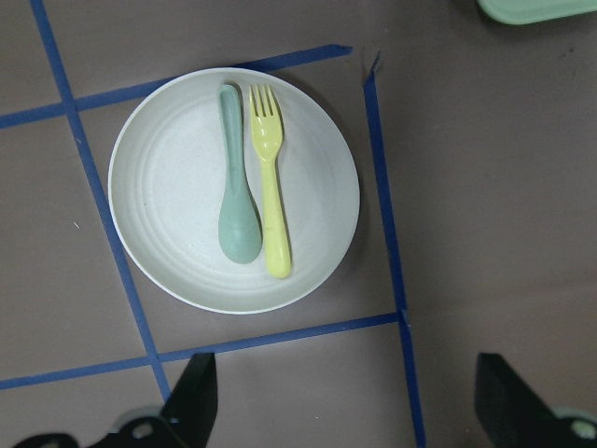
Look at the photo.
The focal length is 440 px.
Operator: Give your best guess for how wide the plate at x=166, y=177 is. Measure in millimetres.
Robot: 203 millimetres
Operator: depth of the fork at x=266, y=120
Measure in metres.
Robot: 0.345 metres
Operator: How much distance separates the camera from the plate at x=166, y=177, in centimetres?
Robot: 37.0 centimetres
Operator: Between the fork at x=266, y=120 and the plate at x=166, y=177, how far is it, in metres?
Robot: 0.100 metres
